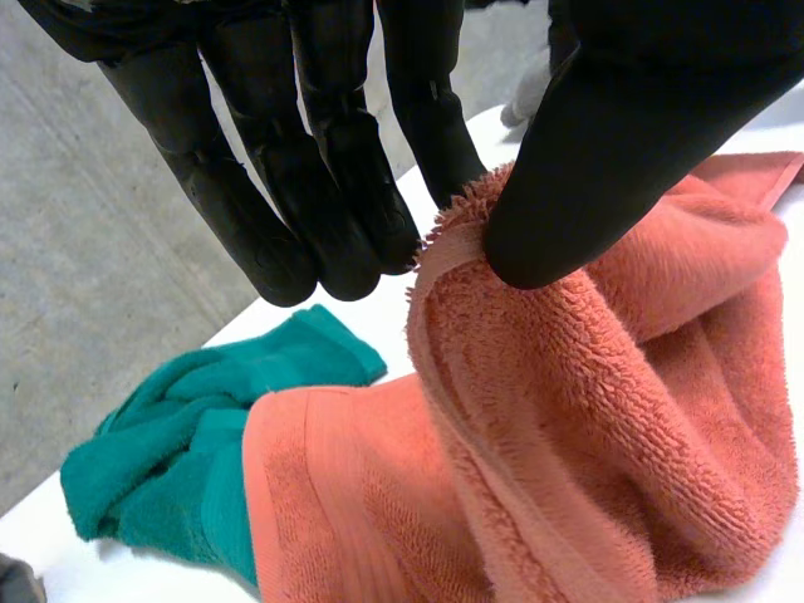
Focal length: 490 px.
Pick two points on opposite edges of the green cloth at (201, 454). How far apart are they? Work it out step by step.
True size ≈ 23.2 cm
Opposite edges: (145, 546), (283, 322)
Size in pixels = √((283 - 145)² + (546 - 322)²) = 263 px
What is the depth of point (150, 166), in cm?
58.8
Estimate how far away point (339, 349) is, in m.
0.43
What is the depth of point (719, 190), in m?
0.36
